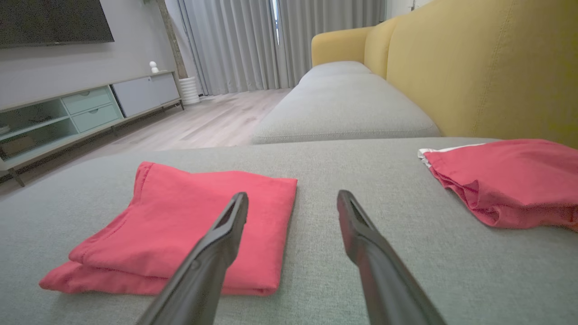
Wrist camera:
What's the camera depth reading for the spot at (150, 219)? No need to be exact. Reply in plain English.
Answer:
Measured from the camera, the spot at (150, 219) is 0.24 meters away.
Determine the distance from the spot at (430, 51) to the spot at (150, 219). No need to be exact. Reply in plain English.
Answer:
Going straight from the spot at (430, 51) to the spot at (150, 219) covers 0.89 meters.
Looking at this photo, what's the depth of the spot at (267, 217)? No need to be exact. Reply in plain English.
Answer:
The distance from the camera to the spot at (267, 217) is 0.22 meters.
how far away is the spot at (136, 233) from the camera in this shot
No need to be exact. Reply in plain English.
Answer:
From the viewpoint of this photo, the spot at (136, 233) is 0.22 meters away.
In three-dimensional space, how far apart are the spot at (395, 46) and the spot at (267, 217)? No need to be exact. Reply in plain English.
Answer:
The distance separating the spot at (395, 46) and the spot at (267, 217) is roughly 1.34 meters.
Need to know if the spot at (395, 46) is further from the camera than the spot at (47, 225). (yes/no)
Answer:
Yes
